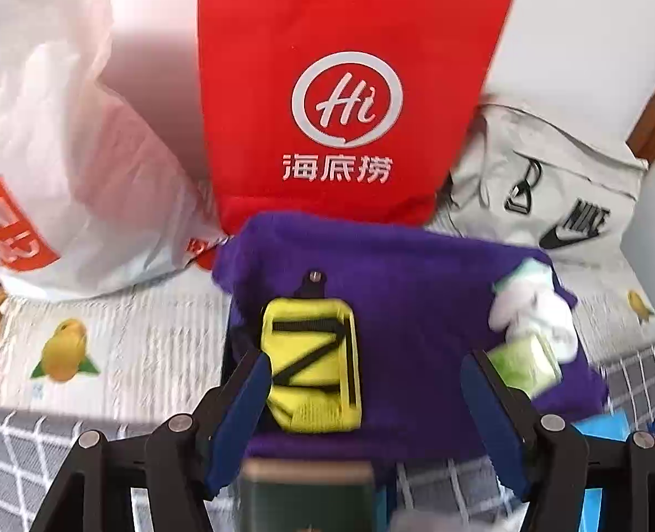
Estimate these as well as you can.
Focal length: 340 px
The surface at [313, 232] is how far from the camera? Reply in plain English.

Along the camera's viewing axis, the surface at [313, 232] is 324 millimetres out.

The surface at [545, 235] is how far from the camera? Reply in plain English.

Along the camera's viewing axis, the surface at [545, 235] is 338 millimetres out.

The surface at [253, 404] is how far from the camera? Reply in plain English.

Along the camera's viewing axis, the surface at [253, 404] is 95 millimetres out.

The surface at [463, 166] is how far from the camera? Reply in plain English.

Along the camera's viewing axis, the surface at [463, 166] is 340 millimetres out.

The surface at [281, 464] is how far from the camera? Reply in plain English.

Along the camera's viewing axis, the surface at [281, 464] is 169 millimetres out.

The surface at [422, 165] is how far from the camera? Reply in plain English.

Along the camera's viewing axis, the surface at [422, 165] is 295 millimetres out.

